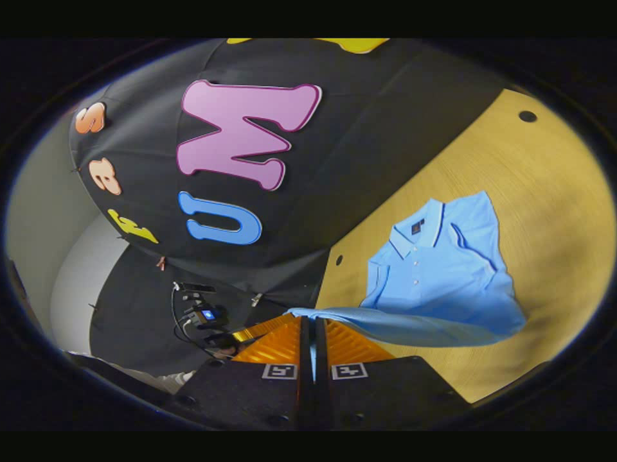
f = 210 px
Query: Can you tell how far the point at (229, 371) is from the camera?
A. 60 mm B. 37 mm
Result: A
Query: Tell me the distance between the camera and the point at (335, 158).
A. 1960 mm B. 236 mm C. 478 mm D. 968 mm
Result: C
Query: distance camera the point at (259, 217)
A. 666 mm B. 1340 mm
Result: A
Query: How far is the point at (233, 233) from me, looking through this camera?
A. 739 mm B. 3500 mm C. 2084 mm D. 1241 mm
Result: A
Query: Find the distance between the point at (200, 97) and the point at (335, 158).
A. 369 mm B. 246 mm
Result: A
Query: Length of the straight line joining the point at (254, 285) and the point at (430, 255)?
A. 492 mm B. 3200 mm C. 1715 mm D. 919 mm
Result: D
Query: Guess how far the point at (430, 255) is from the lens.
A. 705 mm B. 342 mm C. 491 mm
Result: B
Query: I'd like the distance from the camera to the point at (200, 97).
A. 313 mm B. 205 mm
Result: A
